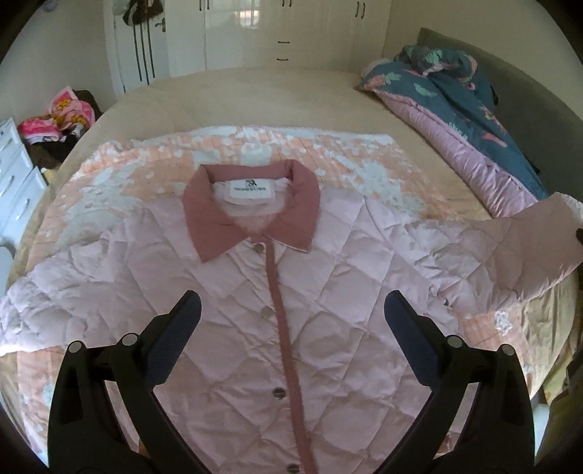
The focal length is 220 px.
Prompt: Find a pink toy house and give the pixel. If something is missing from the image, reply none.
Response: none

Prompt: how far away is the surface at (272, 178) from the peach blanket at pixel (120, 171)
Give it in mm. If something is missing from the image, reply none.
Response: 401 mm.

